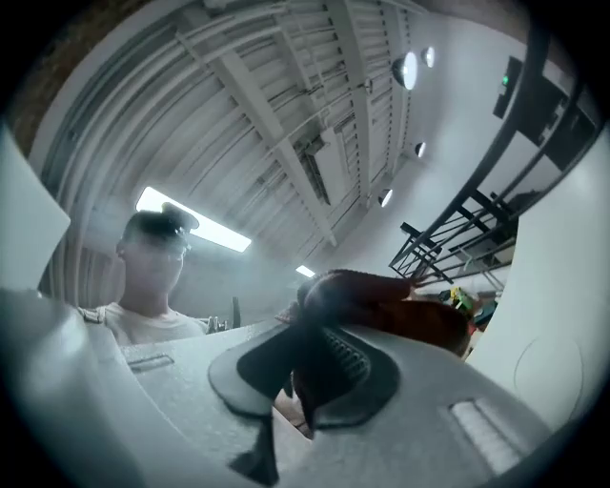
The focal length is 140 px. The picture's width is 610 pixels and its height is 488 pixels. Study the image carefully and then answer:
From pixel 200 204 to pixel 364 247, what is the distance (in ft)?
14.979

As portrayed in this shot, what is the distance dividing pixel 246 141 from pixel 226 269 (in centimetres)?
187.3

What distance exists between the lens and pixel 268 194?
2198mm

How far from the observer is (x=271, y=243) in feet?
9.933

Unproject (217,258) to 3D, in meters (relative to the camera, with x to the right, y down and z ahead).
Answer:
(-1.473, 0.211, 2.172)

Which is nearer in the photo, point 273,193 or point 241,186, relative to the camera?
point 241,186

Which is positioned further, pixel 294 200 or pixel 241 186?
pixel 294 200

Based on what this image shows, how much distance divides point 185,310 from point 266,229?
235.3cm

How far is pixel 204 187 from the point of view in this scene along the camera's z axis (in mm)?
1433

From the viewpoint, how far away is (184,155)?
1.068m

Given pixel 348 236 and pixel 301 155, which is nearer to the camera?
pixel 301 155

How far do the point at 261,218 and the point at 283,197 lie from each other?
53.7 cm

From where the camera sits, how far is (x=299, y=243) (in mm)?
3877

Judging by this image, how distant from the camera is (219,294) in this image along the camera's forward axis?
2767 mm

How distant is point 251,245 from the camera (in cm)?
263.6

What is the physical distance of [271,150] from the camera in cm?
134.0

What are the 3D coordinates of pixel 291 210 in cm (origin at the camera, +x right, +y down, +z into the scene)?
(-30.7, -71.9, 282.2)
